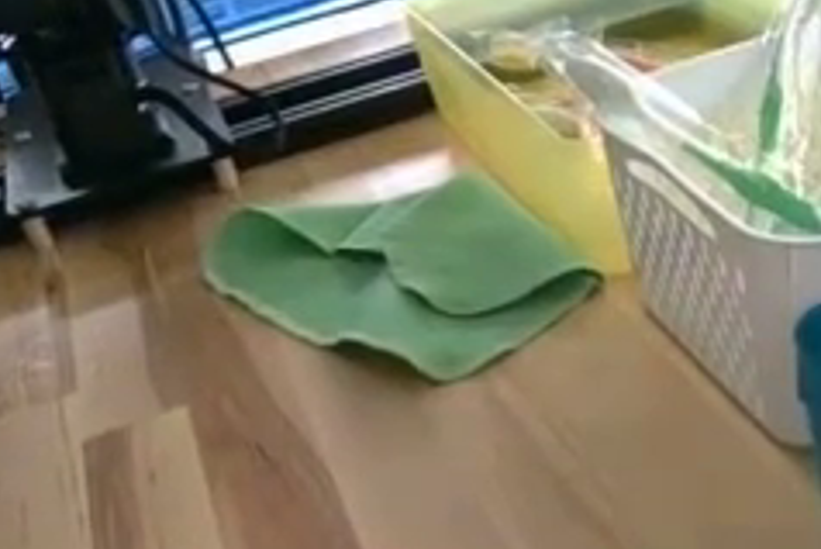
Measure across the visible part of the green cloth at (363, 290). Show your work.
Physical size ≈ 15.1 cm
Edge pixels: (249, 308), (576, 258)
Size in pixels = √((576 − 249)² + (308 − 258)²) = 331 px
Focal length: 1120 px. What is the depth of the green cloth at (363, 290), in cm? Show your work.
Depth = focal length × physical size / size in pixels = 1120 × 15.1 / 331 = 51.1 cm
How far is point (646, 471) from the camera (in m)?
0.379
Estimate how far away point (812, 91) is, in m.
0.434
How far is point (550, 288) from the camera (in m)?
0.476
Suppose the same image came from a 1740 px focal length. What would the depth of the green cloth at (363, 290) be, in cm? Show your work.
Depth = focal length × physical size / size in pixels = 1740 × 15.1 / 331 = 79.4 cm
